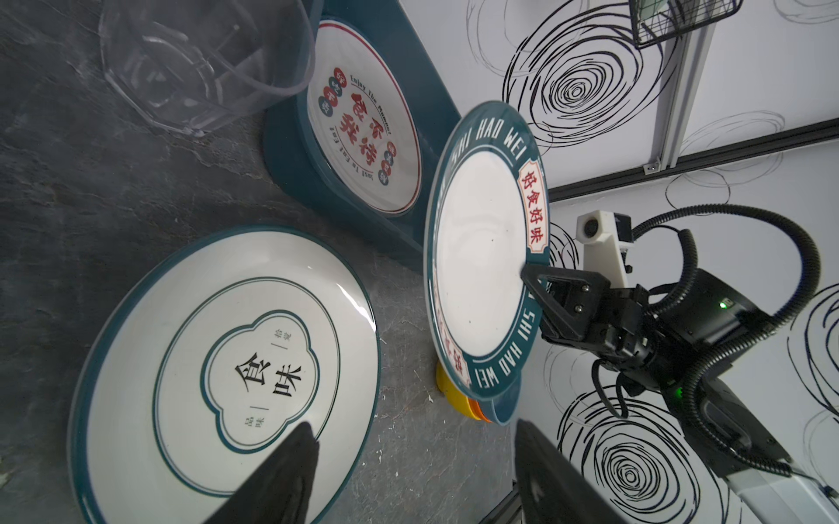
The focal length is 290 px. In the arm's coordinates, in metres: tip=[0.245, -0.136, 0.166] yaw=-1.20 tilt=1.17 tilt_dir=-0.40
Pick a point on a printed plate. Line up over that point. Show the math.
Printed plate: at (363, 118)
Going straight down, the gripper lands at: (192, 398)
Error right in the image ≈ 0.126 m
Error up in the image ≈ 0.265 m
Image right, in the arm's axes = (cos(yaw), sin(yaw)) = (cos(-1.20), sin(-1.20)) = (0.362, -0.932)
Image up, in the arm's axes = (-sin(yaw), cos(yaw)) = (0.932, 0.362)
Move = error right × image right + error up × image up = 0.126 × (0.362, -0.932) + 0.265 × (0.932, 0.362) = (0.293, -0.022) m
Goal = tip + move = (0.245, -0.136) + (0.293, -0.022) = (0.538, -0.158) m
Distance to move = √(0.293² + (-0.022)²) = 0.294 m
Lined up to begin with (within 0.02 m)? 0.294 ≥ 0.02, so no
